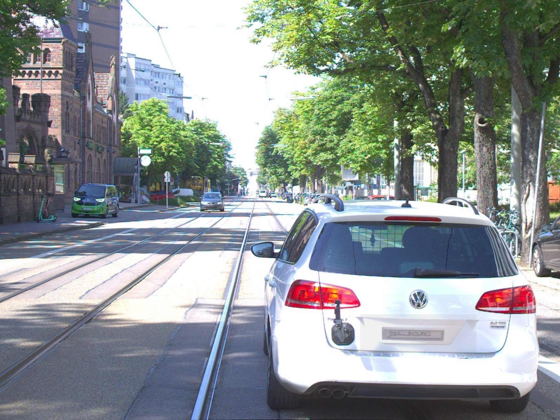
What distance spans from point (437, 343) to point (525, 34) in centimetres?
2130

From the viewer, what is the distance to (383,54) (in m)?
47.4

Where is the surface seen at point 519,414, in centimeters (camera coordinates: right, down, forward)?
(137, 116, 686)

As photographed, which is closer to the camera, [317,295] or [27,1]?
[317,295]

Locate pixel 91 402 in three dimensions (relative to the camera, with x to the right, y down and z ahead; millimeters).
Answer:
(-1317, 1338, 8404)

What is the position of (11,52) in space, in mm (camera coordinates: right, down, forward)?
(-7938, -4612, 35442)

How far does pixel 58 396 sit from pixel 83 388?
0.41 meters

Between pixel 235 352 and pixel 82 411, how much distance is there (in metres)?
3.16

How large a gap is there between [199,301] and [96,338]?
4.11 metres

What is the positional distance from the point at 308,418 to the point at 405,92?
1600 inches

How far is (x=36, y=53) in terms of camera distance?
36822 mm

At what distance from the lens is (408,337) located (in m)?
6.85

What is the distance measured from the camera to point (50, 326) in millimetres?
12844

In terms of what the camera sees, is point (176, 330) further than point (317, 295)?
Yes

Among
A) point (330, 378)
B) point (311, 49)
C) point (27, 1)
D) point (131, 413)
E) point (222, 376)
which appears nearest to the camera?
point (330, 378)

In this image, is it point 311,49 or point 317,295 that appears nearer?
point 317,295

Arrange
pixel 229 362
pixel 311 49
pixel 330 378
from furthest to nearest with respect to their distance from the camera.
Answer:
pixel 311 49, pixel 229 362, pixel 330 378

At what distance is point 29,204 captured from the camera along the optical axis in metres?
49.7

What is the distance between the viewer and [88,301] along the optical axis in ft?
50.6

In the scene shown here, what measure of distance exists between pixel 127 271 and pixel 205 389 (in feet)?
40.3

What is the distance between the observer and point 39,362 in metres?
10.6

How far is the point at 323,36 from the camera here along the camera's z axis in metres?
40.8

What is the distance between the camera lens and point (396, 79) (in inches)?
1821
